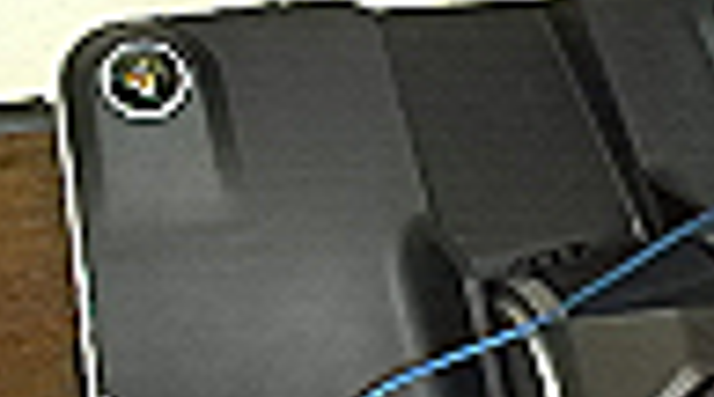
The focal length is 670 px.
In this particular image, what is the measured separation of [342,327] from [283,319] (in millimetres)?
37

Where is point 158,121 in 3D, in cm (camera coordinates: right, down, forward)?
(-12.8, -5.1, 45.9)

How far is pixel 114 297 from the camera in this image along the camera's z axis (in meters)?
0.432

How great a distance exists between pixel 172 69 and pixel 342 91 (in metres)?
0.114

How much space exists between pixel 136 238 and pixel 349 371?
0.512ft

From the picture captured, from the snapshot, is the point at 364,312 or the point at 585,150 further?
the point at 585,150

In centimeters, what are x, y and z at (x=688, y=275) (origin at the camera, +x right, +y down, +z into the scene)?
(21.1, 5.0, 40.8)

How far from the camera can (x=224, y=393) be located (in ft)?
1.401

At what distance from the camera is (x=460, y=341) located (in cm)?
43.9

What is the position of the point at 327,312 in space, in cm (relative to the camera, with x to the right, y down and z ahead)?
(-1.8, 7.3, 44.4)

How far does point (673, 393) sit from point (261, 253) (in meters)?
0.260

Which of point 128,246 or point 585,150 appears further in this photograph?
point 585,150

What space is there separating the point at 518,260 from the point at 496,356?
110 mm

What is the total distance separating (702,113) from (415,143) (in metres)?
0.263

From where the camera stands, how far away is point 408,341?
44.1 cm

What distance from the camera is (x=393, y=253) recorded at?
0.458 metres

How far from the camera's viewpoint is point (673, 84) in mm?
556

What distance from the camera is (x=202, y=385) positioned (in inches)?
16.80

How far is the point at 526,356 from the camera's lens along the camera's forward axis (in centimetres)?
38.9

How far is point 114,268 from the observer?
437mm
